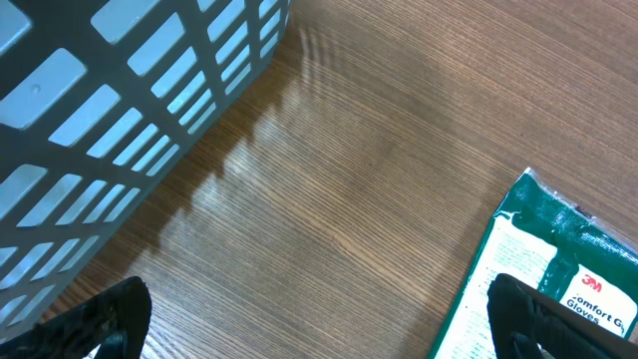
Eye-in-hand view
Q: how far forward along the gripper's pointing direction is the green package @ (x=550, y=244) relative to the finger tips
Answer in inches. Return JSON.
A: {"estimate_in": 5.4}
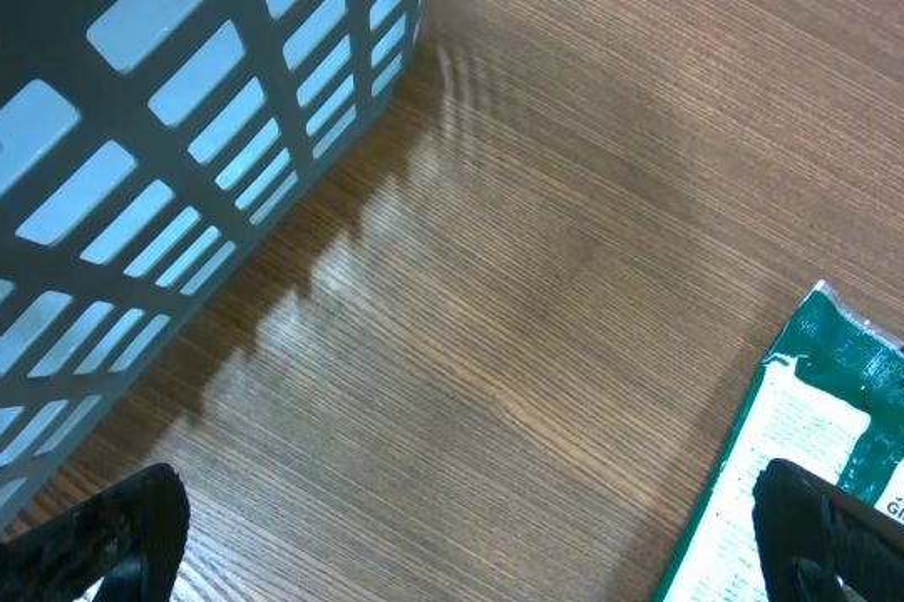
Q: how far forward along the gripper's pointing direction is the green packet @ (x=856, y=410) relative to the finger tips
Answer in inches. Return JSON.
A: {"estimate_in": 5.4}
